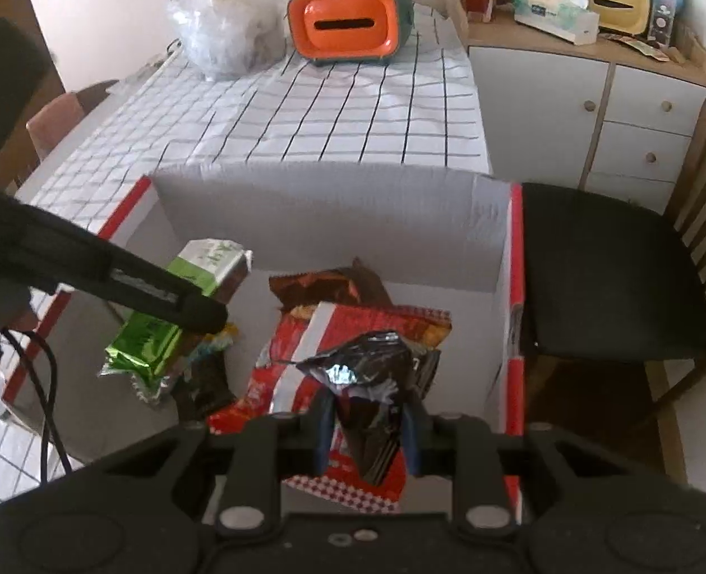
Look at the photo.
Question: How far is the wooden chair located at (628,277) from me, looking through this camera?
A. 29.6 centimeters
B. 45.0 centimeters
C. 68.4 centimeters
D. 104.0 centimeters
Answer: C

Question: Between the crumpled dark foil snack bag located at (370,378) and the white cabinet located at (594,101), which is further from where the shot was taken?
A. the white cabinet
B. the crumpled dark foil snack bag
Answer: A

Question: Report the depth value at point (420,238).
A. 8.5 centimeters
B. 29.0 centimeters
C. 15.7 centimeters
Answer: B

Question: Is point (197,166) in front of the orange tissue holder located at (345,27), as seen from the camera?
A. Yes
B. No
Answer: A

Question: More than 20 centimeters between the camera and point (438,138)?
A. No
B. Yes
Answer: B

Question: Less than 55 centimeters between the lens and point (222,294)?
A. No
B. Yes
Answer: B

